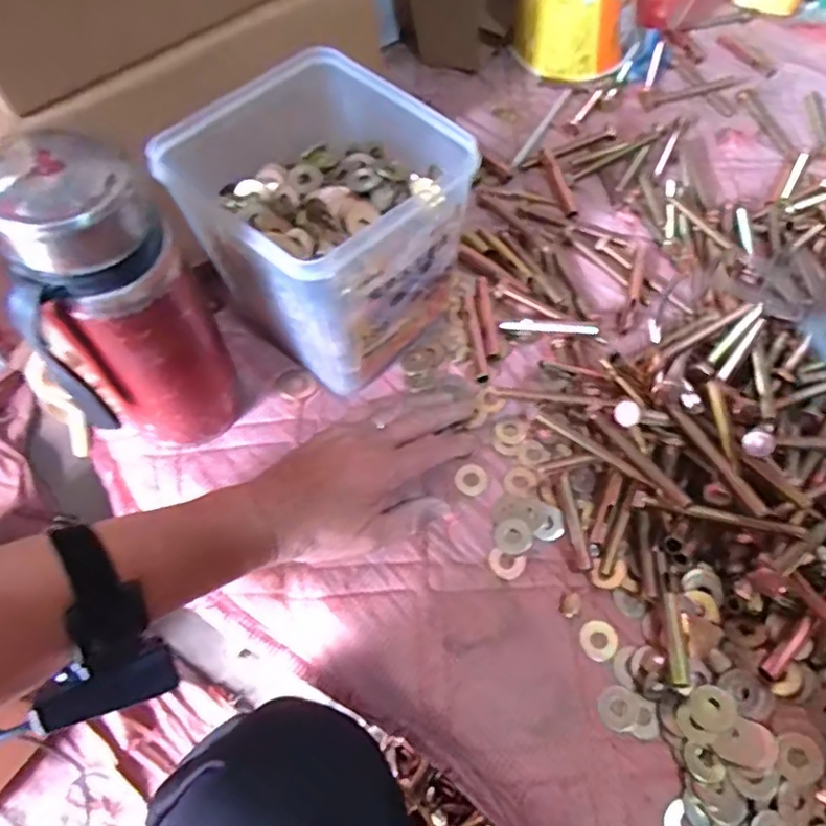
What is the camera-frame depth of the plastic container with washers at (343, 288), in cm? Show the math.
Edge pixels: (199, 109), (422, 332)
True size parallel to the image plane ≈ 22.9 cm
Apparent size = √((422 - 199)² + (332 - 109)²) = 315 px
Focal length ≈ 610 px
Depth = focal length × true size / apparent size = 610 × 22.9 / 315 = 44.3 cm
